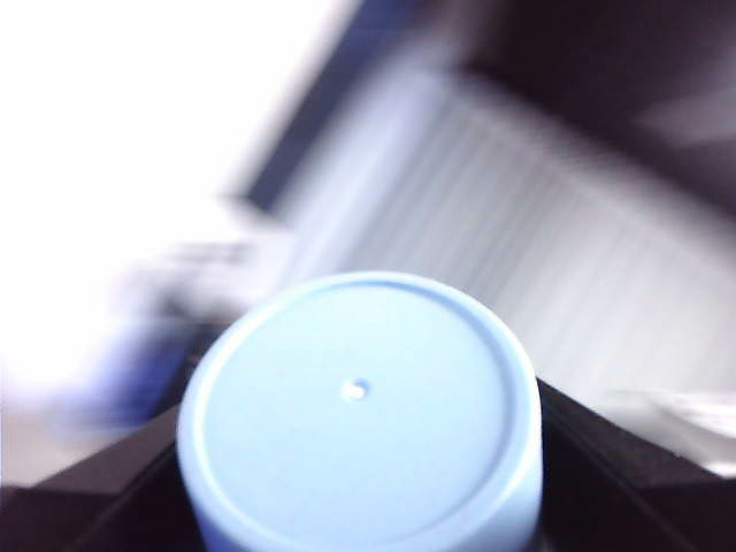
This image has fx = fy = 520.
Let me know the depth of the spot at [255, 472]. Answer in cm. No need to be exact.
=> It's 8 centimeters away.
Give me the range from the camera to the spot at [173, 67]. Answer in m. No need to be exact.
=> About 0.88 meters from the camera.
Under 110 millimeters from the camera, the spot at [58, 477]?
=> yep
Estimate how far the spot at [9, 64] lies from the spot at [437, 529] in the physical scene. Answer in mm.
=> Somewhere around 799 millimeters.
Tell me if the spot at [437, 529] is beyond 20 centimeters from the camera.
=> nope
